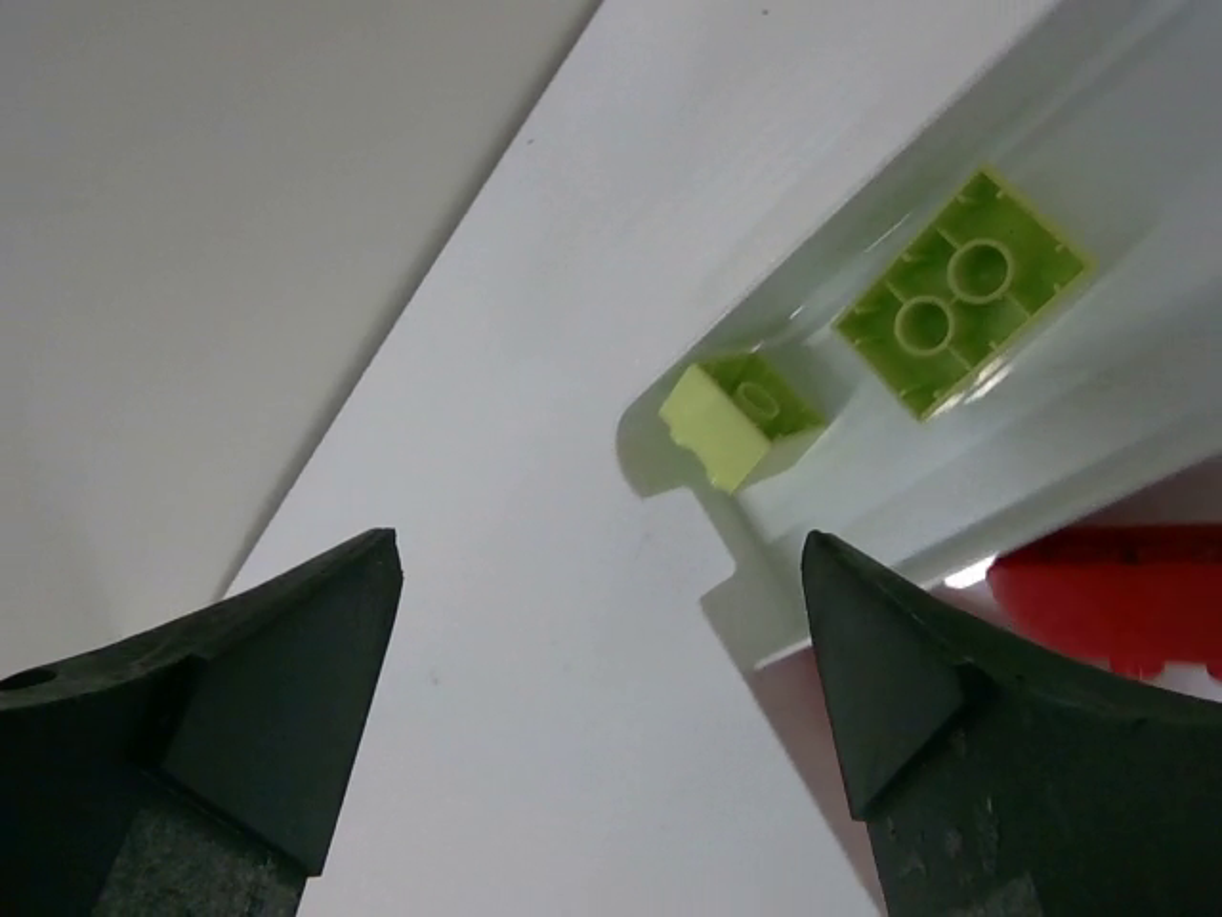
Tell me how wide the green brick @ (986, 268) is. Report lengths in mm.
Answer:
30 millimetres
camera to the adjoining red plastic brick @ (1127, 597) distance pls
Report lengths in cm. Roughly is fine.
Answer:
14 centimetres
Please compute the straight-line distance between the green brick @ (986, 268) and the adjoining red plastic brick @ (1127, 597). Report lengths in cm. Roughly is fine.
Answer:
7 centimetres
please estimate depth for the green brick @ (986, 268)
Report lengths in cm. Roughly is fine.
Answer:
16 centimetres
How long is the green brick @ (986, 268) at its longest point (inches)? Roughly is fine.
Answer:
2 inches
